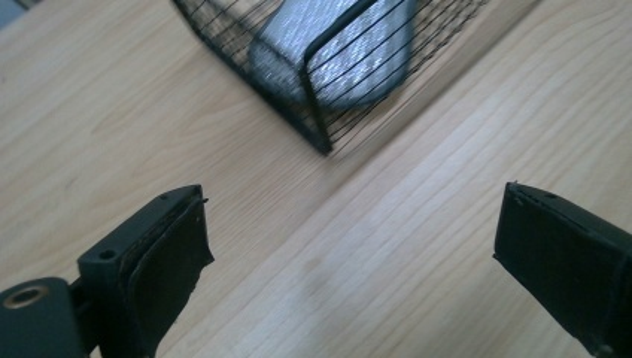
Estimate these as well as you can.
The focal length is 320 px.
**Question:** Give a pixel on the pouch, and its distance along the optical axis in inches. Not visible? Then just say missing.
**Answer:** (x=351, y=63), 7 inches

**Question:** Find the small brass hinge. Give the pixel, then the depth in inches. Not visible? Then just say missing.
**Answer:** missing

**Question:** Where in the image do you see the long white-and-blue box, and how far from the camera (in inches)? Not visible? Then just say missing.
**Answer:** missing

